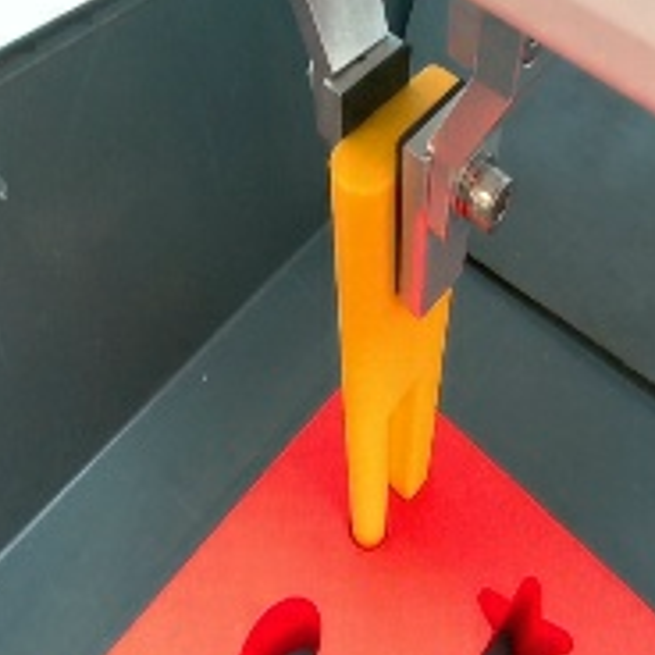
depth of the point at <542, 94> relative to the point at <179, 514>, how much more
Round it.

5 cm

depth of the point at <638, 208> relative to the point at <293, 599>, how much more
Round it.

10 cm

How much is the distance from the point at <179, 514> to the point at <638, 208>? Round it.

29 cm

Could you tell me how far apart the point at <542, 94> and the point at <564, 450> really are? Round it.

17 cm

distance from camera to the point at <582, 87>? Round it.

34 cm

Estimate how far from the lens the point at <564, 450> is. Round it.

31 cm

